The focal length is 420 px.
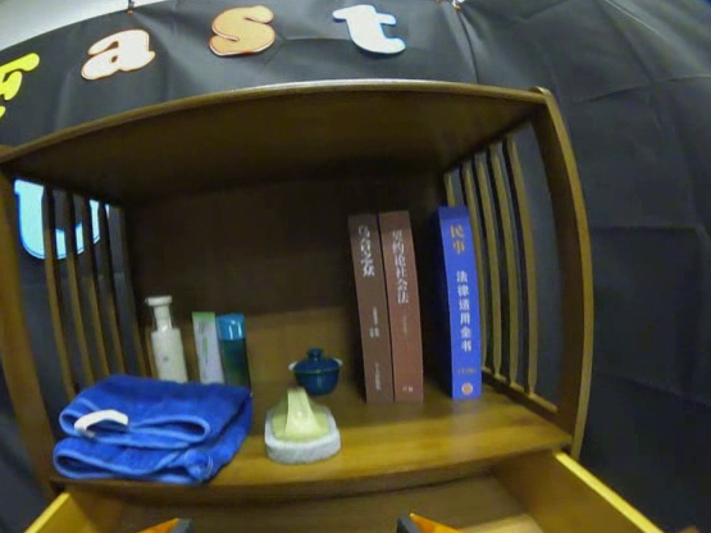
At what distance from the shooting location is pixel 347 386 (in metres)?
0.588

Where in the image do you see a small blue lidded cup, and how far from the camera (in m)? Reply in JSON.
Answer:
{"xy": [315, 370], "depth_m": 0.536}

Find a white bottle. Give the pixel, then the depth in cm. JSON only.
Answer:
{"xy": [165, 338], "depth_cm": 53.2}

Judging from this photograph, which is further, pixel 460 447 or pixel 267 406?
pixel 267 406

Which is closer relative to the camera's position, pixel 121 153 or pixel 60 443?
pixel 60 443

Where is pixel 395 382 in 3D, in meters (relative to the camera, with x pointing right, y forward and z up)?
(0.052, 0.508, -0.164)

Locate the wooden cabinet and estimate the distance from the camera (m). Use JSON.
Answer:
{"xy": [286, 265], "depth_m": 0.674}

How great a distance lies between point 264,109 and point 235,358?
377 millimetres

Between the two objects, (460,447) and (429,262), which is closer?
(460,447)

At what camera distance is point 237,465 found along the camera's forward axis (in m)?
0.336

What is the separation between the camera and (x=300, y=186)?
0.686 metres

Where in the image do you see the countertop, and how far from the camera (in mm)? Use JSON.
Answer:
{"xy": [440, 438], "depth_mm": 375}

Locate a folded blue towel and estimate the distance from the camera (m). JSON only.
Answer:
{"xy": [154, 429], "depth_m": 0.327}

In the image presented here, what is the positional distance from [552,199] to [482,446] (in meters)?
0.283

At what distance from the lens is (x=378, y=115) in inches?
16.11

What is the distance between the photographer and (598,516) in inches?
9.63

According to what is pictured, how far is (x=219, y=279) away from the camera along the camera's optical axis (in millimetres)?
663

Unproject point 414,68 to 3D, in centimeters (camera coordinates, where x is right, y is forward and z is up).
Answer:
(20.4, 117.4, 72.5)

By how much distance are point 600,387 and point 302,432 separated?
804mm

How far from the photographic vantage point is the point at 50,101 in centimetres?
98.6

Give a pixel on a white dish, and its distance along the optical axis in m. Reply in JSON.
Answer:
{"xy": [304, 452], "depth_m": 0.335}

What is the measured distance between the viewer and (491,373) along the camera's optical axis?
1.787 feet

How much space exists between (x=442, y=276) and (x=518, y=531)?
13.96 inches
